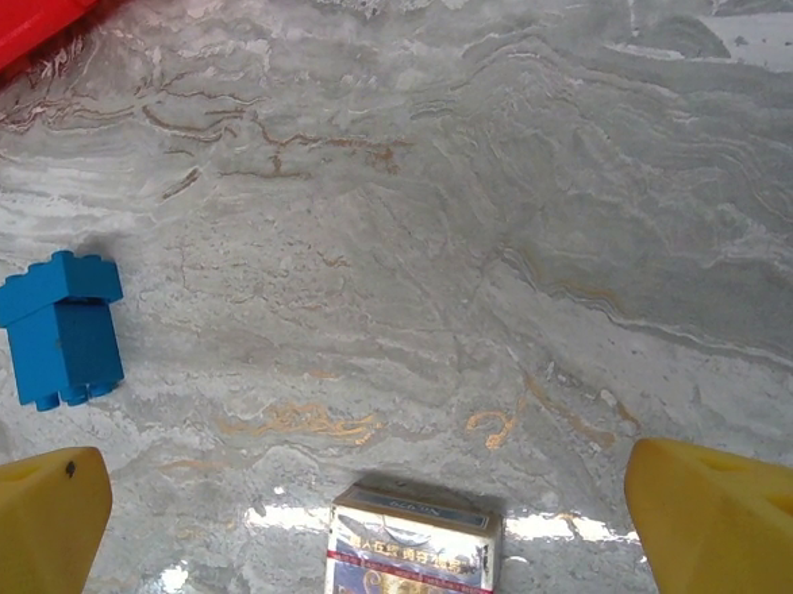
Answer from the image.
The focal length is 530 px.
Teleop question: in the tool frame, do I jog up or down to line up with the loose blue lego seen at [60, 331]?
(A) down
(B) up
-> A
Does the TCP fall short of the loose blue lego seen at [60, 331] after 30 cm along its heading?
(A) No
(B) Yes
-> A
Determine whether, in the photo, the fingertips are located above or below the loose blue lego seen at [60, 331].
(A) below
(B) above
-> A
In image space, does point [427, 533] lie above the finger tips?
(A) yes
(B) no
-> B
